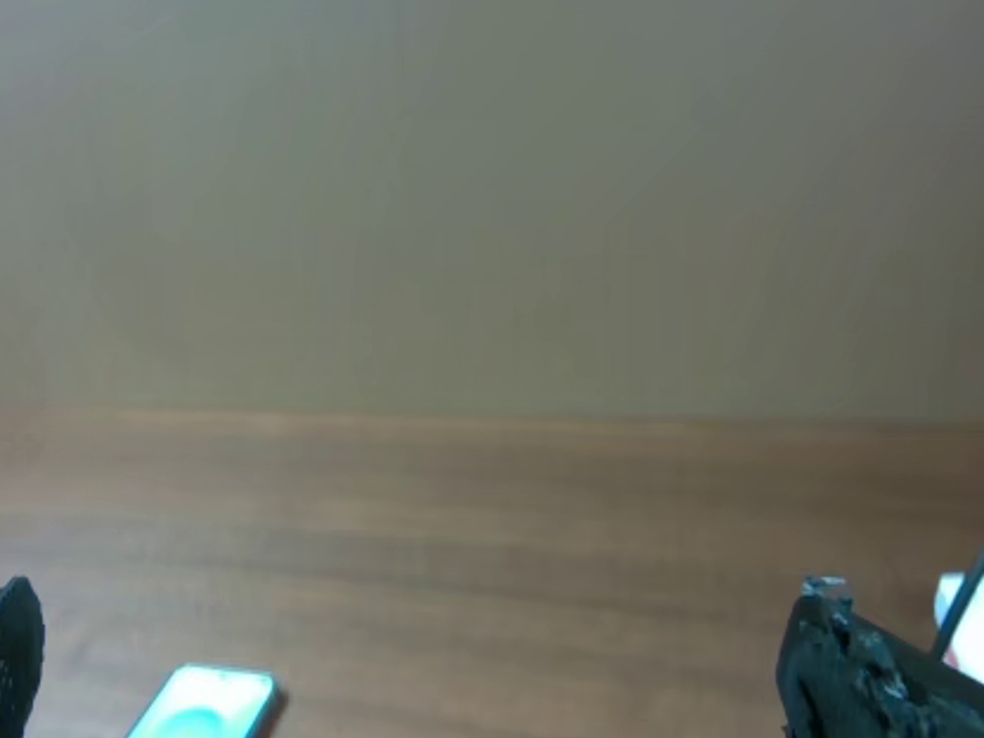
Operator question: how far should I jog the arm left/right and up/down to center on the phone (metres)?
left 0.116 meters, down 0.282 meters
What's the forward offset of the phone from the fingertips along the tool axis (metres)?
0.211 meters
